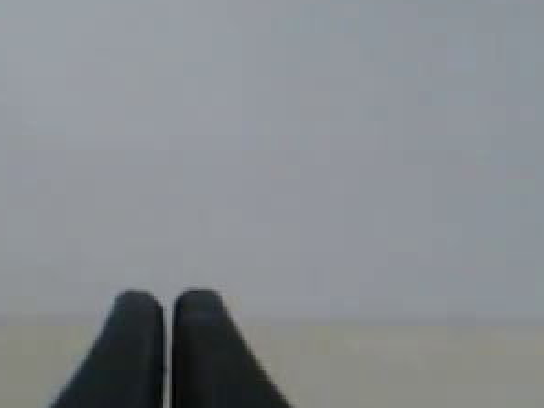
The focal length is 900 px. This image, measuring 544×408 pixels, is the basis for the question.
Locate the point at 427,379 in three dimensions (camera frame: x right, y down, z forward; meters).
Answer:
(0.108, 0.123, 0.672)

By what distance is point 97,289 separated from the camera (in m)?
0.725

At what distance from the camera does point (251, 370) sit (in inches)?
3.82

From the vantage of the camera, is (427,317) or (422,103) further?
(427,317)

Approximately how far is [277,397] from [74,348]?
62.3 centimetres

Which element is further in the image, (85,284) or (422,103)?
(85,284)

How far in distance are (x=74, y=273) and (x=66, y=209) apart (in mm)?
63

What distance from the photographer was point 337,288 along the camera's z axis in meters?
0.724

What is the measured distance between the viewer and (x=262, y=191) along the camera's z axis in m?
0.671

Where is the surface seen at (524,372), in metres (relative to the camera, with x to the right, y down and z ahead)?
(0.177, 0.118, 0.684)

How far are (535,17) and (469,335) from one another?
0.252 m

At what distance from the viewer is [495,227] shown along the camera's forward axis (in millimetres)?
692

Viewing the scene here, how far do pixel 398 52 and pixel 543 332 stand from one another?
257 mm

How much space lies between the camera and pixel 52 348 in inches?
27.12

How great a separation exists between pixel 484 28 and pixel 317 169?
0.151 metres

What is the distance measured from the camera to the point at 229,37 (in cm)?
59.9

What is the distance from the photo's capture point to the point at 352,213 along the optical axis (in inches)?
26.90

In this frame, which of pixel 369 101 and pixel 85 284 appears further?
pixel 85 284

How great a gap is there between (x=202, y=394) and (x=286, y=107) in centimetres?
54.8

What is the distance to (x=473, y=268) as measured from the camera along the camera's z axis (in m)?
0.713

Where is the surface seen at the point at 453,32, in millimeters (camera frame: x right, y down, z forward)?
(119, -114, 601)
